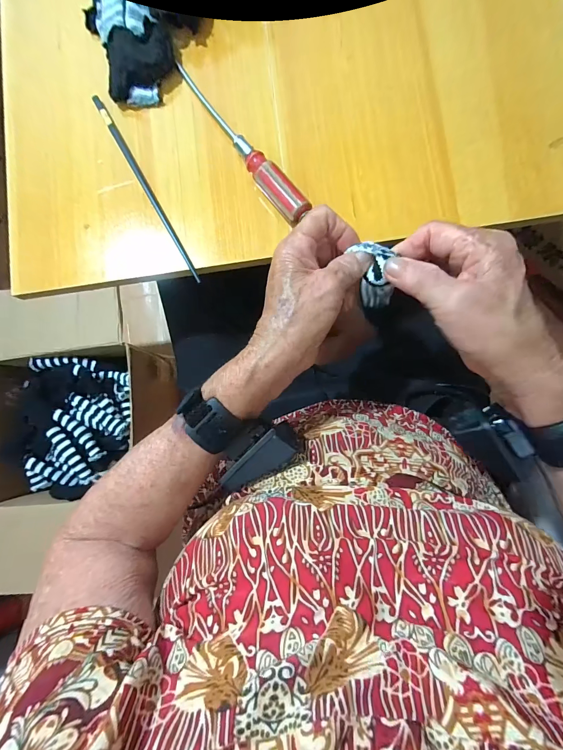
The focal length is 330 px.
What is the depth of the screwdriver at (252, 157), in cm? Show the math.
Opposite edges: (176, 65), (304, 216)
Real span across the view ≈ 19.4 cm
Span in the image = √((304 - 176)² + (216 - 65)²) = 198 px
Depth = focal length × real span / span in the image = 330 × 19.4 / 198 = 32.3 cm
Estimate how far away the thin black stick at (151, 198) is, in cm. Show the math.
Opposite edges: (93, 95), (199, 282)
Real span across the view ≈ 22.2 cm
Span in the image = √((199 - 93)² + (282 - 95)²) = 215 px
Depth = focal length × real span / span in the image = 330 × 22.2 / 215 = 34.1 cm
